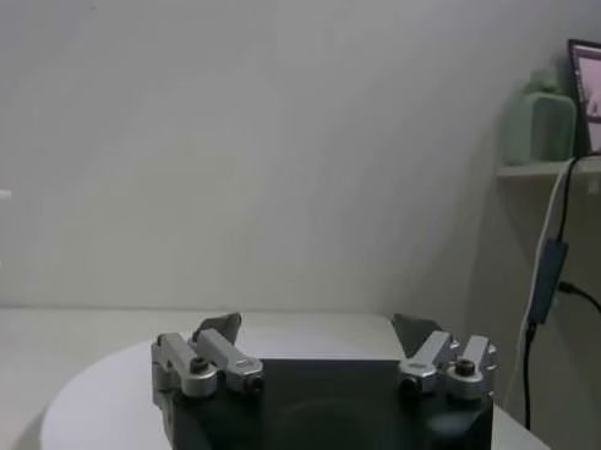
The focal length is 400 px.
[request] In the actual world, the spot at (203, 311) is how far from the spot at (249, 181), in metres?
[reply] 0.229
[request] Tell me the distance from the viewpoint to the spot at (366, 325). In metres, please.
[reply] 0.665
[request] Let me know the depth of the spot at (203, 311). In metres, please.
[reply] 0.668
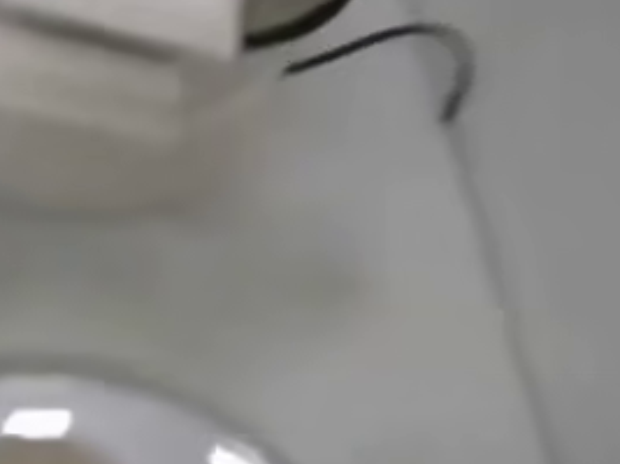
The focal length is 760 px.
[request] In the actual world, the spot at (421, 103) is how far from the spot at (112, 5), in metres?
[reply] 0.363
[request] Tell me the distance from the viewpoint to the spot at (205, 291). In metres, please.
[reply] 0.432
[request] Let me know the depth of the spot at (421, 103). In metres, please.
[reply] 0.596
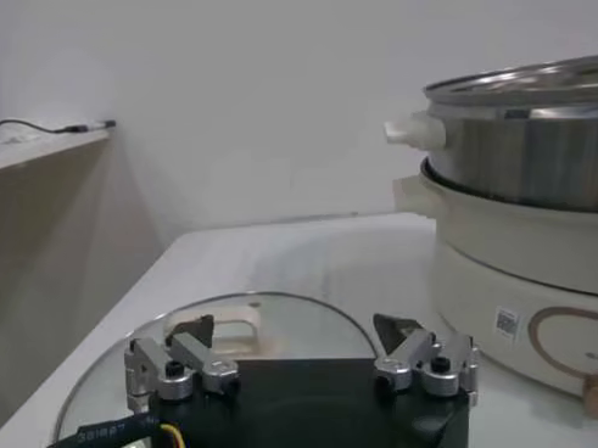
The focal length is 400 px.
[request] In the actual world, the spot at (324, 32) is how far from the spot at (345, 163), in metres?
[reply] 0.210
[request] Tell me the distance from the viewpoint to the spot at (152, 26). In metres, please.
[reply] 0.643
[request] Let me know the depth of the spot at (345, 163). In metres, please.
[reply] 0.694
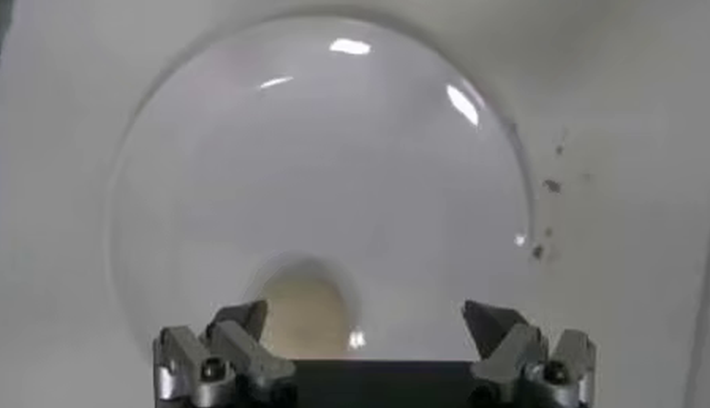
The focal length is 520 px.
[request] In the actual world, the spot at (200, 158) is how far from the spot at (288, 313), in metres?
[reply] 0.132
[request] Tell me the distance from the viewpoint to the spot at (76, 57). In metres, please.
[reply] 0.384
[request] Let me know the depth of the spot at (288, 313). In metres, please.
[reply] 0.373
